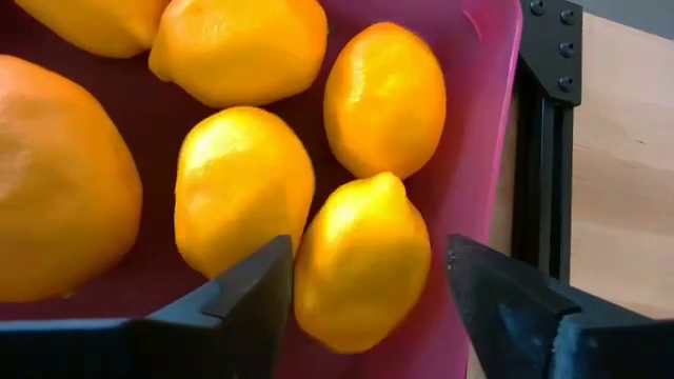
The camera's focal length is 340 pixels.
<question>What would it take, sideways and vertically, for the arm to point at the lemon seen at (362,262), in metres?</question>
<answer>Slide 0.004 m to the left and 0.006 m down.</answer>
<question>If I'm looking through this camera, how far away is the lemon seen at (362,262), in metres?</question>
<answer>Its depth is about 0.112 m.</answer>
